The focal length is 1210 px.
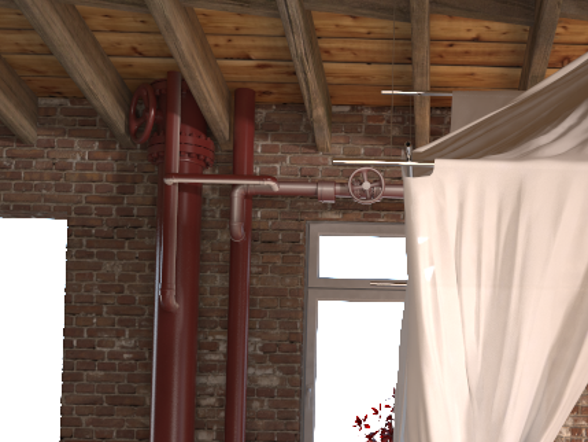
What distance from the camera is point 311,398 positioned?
726 cm

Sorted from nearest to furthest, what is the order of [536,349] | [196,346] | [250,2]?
1. [536,349]
2. [250,2]
3. [196,346]

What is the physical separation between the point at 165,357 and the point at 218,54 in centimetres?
169

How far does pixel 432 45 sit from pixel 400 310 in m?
1.61

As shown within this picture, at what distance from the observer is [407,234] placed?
12.3 feet

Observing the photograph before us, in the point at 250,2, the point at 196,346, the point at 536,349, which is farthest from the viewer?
the point at 196,346

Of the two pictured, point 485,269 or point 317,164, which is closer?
point 485,269

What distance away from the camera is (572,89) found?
13.6ft

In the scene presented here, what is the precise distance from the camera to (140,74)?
730 cm

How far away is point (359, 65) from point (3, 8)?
6.03 ft

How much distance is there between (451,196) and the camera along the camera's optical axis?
12.4 ft

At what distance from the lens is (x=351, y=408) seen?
7.24 m

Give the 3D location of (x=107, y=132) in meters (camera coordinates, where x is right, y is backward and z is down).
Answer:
(-1.10, -7.67, -0.50)

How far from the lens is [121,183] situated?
7.60 m

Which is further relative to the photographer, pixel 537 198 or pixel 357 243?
pixel 357 243

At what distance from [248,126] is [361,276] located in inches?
42.6

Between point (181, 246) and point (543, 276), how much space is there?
376cm

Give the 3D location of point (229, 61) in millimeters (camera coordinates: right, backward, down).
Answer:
(-344, -7018, -853)

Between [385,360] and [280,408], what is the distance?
70 centimetres

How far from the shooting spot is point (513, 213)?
3.74 m

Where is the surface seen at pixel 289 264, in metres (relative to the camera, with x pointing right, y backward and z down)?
(-0.03, -7.38, 0.26)

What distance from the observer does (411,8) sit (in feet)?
18.3

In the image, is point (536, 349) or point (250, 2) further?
point (250, 2)
